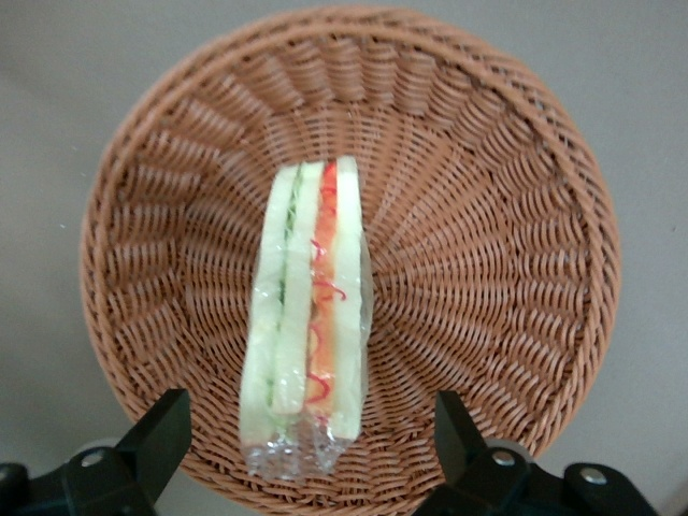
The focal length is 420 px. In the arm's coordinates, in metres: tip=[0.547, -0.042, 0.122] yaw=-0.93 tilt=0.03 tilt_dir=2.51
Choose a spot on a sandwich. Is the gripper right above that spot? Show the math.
Sandwich: at (305, 323)
Where the gripper would land: (316, 394)
Error right in the image ≈ -0.006 m
Error up in the image ≈ 0.023 m
Image right, in the arm's axes = (cos(yaw), sin(yaw)) = (cos(-0.93), sin(-0.93)) = (0.598, -0.802)
Image up, in the arm's axes = (-sin(yaw), cos(yaw)) = (0.802, 0.598)
Move = error right * image right + error up * image up = -0.006 * (0.598, -0.802) + 0.023 * (0.802, 0.598) = (0.015, 0.019) m
Target = tip + move = (0.547, -0.042) + (0.015, 0.019) = (0.562, -0.023) m
Length of the move = sqrt(0.015^2 + 0.019^2) = 0.024 m
Lined up (within 0.02 m)? 0.024 >= 0.02, so no
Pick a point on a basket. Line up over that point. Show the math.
Basket: at (484, 235)
Where the gripper would land: (316, 394)
Error right in the image ≈ 0.095 m
Error up in the image ≈ 0.051 m
Image right, in the arm's axes = (cos(yaw), sin(yaw)) = (cos(-0.93), sin(-0.93)) = (0.598, -0.802)
Image up, in the arm's axes = (-sin(yaw), cos(yaw)) = (0.802, 0.598)
Move = error right * image right + error up * image up = 0.095 * (0.598, -0.802) + 0.051 * (0.802, 0.598) = (0.098, -0.046) m
Target = tip + move = (0.547, -0.042) + (0.098, -0.046) = (0.645, -0.088) m
Length of the move = sqrt(0.098^2 + (-0.046)^2) = 0.108 m
Lined up before the move (within 0.02 m)? 0.108 >= 0.02, so no
